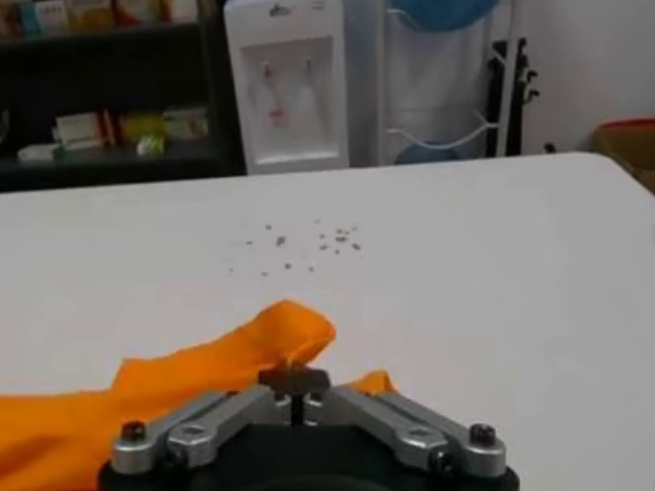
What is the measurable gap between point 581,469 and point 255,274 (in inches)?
10.54

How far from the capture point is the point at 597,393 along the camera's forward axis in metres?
0.323

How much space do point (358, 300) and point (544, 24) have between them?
5.245 ft

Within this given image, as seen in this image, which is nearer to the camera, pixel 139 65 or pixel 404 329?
pixel 404 329

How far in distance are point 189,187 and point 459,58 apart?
1.381 m

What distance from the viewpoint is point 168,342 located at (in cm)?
37.9

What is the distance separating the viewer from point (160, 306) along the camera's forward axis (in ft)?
1.366

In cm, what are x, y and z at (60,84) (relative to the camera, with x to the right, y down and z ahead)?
(-91.9, -55.4, 174.1)

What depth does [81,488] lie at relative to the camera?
248 millimetres

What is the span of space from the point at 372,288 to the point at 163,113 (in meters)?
1.513

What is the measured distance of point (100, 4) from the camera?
1.537 meters

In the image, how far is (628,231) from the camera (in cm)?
46.9

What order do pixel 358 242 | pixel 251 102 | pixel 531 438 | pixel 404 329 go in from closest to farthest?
pixel 531 438, pixel 404 329, pixel 358 242, pixel 251 102

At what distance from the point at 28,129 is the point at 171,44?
2.087 feet

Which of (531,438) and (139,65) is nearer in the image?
(531,438)

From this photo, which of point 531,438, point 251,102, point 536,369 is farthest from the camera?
point 251,102

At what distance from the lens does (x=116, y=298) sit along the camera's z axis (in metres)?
0.430

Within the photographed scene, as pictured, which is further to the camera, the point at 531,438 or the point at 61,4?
the point at 61,4

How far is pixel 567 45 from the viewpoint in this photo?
1733 mm

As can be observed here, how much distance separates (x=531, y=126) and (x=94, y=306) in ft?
5.697

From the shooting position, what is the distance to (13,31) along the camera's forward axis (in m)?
1.594

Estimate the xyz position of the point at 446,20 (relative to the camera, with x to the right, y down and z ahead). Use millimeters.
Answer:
(280, -540, 1324)

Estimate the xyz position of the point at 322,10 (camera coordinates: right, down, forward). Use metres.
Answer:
(-0.016, -0.576, 1.322)
